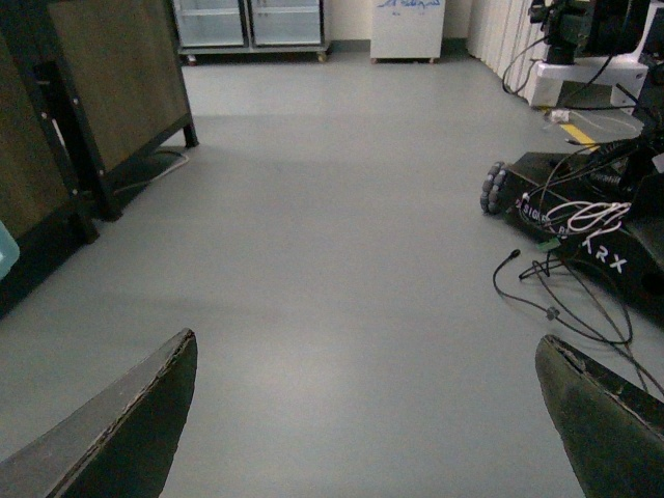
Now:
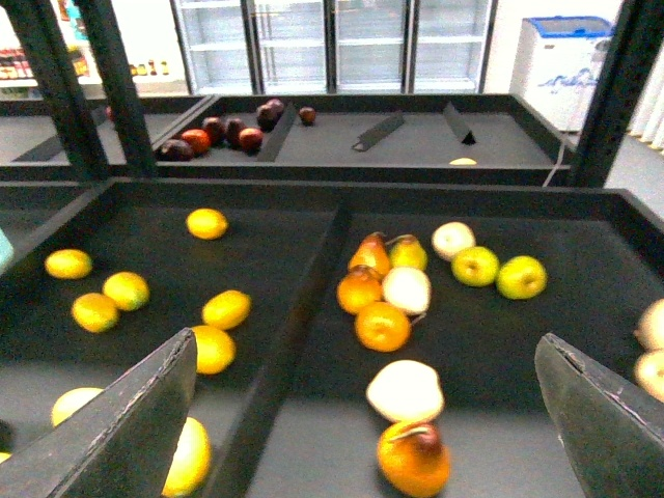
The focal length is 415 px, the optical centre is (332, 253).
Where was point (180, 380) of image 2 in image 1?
on the gripper
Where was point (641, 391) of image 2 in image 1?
on the gripper
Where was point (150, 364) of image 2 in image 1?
on the gripper
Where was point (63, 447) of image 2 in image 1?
on the gripper
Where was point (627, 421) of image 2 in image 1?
on the gripper
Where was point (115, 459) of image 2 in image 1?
on the gripper
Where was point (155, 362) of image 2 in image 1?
on the gripper
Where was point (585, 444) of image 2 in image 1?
on the gripper
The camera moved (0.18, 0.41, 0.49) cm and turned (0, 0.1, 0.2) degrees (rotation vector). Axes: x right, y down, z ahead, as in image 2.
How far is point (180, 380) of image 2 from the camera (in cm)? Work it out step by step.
In image 1: it moves with the camera, so can't triangulate
Estimated depth ≈ 8.7 cm
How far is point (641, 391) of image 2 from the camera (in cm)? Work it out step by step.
In image 1: it moves with the camera, so can't triangulate
Estimated depth ≈ 7.7 cm
